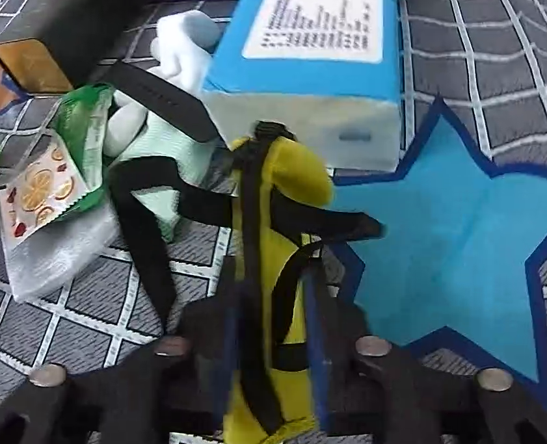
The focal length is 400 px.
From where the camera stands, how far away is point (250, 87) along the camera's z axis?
6.50 inches

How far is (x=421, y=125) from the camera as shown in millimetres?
204

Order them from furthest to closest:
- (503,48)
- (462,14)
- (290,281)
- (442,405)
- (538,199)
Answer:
(462,14) → (503,48) → (538,199) → (290,281) → (442,405)

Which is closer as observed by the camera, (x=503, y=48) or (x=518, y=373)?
(x=518, y=373)

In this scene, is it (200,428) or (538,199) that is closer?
(200,428)

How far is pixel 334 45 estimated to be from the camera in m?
0.166

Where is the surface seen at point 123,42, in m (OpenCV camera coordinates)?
(-0.127, -0.147, 0.295)

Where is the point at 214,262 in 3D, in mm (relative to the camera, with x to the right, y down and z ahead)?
(-28, 20, 190)

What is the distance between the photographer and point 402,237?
0.582 feet

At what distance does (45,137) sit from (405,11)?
28.2 centimetres

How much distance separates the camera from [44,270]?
0.660 feet

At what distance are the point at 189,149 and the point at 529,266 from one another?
7.01 inches

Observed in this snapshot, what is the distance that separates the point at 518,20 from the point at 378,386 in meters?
0.278

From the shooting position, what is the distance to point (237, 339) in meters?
0.092

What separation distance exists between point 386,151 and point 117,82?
18.2 centimetres

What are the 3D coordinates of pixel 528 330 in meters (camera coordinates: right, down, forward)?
(0.109, 0.051, 0.144)

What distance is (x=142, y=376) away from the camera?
0.072 meters

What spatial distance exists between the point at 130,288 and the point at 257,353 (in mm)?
111

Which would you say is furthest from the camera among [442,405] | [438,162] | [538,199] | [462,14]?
[462,14]

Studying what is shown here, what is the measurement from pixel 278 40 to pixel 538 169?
14.5 cm

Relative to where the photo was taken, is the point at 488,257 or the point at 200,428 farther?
the point at 488,257

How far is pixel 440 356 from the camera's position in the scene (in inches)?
5.88

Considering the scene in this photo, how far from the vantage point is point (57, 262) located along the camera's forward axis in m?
0.203
